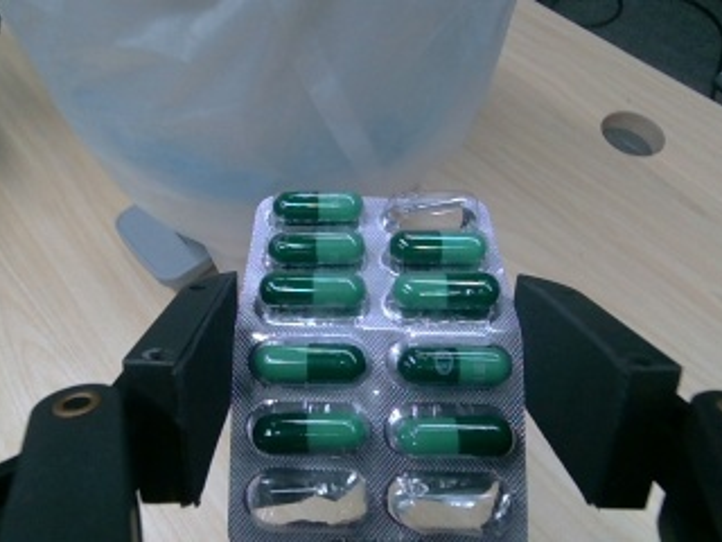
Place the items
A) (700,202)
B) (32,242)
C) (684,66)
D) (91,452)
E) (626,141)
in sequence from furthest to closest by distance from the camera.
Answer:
(684,66), (626,141), (700,202), (32,242), (91,452)

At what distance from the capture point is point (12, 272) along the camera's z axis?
0.32 m

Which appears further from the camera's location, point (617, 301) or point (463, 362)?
point (617, 301)

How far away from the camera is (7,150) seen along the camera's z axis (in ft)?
1.20

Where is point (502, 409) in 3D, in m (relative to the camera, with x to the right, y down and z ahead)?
(0.023, 0.023, 0.083)

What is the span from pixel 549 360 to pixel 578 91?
41.1cm

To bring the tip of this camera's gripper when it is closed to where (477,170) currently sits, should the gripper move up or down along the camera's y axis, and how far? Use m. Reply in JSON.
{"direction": "up", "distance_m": 0.083}

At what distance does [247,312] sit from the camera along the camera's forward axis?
0.285 feet

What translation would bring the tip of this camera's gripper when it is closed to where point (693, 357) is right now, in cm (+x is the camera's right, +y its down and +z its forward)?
(20.2, 4.7, 20.1)

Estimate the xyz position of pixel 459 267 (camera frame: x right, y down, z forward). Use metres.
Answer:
(0.018, -0.001, 0.094)

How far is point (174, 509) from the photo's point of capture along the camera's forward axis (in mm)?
255

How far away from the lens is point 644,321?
1.063 ft

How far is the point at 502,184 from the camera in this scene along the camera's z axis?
374 mm

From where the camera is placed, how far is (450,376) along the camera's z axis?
8.1 cm

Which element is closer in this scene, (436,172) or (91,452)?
(91,452)

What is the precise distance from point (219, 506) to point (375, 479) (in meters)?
0.21

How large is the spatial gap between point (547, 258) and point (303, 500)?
0.30 meters

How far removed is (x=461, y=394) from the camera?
8.3 centimetres

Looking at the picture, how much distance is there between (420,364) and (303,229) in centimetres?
3.7

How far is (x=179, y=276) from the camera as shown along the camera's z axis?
11.32 inches

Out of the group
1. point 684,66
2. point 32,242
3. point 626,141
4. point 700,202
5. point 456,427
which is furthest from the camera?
point 684,66

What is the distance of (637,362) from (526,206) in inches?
12.39

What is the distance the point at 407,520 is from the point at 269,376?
0.103 ft

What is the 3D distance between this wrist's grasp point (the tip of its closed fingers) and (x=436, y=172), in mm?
280

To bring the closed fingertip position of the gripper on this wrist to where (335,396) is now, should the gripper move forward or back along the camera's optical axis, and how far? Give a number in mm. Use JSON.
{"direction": "back", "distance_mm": 31}

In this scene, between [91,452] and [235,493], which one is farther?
[235,493]

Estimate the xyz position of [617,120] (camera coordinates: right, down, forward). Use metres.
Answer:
(0.212, -0.125, 0.421)
